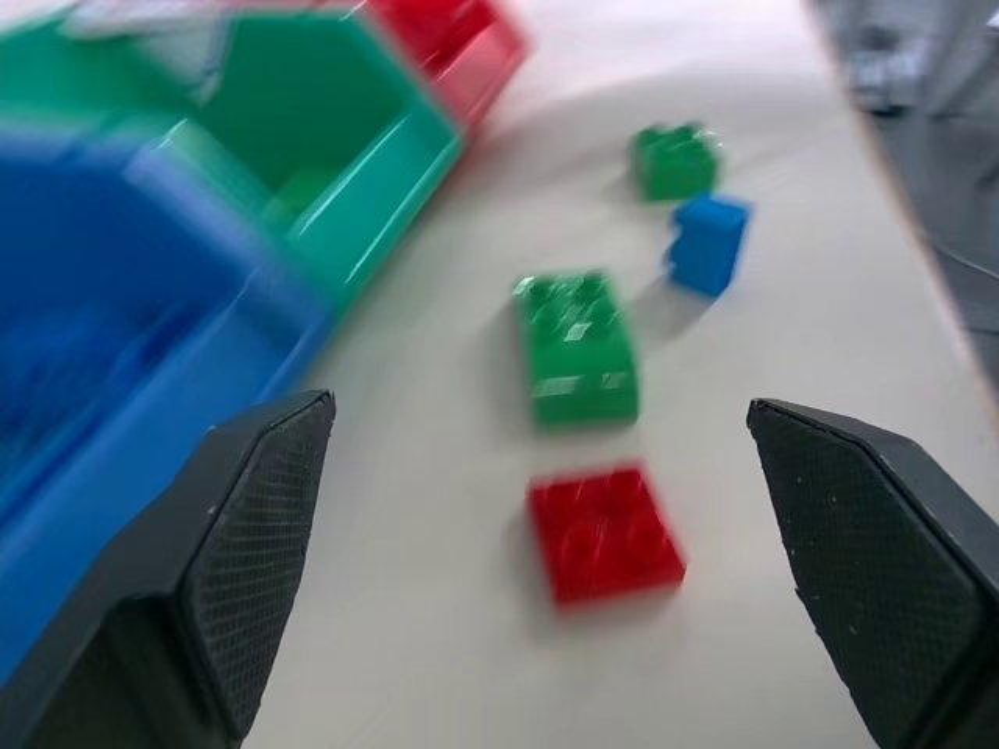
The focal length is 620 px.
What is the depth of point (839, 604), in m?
0.077
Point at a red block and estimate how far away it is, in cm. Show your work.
Pixel: (604, 534)
Edge pixels: (539, 547), (666, 522)
Apparent span = √((666 − 539)² + (547 − 522)²) = 129 px
Actual span ≈ 3.1 cm
Distance = focal length × actual span ÷ apparent span = 620 × 3.1 ÷ 129 = 14.9 cm
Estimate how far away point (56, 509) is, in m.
0.124
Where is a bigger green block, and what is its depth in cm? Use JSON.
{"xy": [576, 342], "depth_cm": 19.1}
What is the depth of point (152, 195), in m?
0.160
